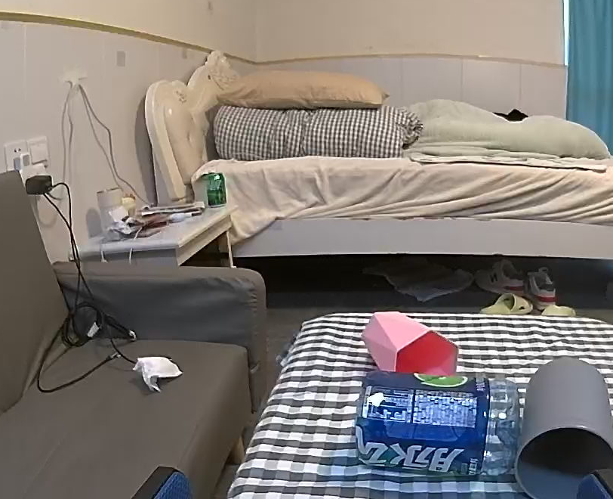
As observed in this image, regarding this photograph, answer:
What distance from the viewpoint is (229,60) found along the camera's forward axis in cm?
258.7

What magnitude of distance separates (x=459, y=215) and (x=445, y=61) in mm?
1755

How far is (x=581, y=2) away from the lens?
256.9 cm

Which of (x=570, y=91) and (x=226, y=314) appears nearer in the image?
(x=226, y=314)

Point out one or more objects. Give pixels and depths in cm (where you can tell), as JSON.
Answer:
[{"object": "bed", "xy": [439, 193], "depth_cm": 161.8}, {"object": "blue-labelled plastic bottle", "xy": [431, 427], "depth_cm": 27.4}, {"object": "grey cup", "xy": [568, 429]}]

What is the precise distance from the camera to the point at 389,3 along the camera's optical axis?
2843mm

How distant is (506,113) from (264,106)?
1.780 metres

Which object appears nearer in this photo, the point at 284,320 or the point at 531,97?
the point at 284,320

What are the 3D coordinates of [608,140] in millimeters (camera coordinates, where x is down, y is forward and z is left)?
(-892, 2764, -2091)

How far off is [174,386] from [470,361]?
58.3cm

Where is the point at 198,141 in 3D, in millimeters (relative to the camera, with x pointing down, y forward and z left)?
(-459, 1886, 459)

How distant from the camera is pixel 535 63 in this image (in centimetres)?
275.5

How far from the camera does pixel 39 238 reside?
3.298 feet

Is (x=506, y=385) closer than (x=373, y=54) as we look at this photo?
Yes

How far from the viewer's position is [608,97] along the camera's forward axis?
106.07 inches

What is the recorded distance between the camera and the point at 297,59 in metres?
3.030

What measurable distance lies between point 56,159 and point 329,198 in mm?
962

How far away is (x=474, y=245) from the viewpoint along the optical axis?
161.1 centimetres
